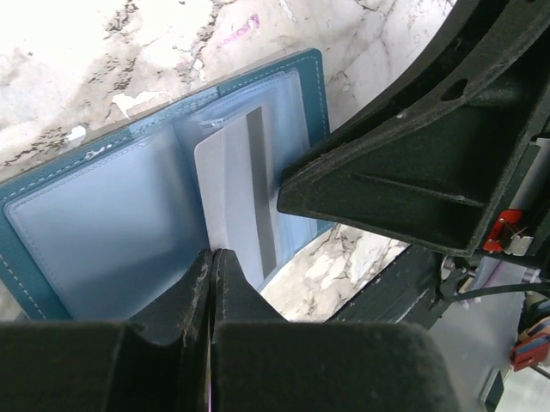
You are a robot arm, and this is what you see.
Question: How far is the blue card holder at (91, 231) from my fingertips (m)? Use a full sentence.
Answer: The Euclidean distance from the gripper fingertips to the blue card holder at (91, 231) is 0.050 metres.

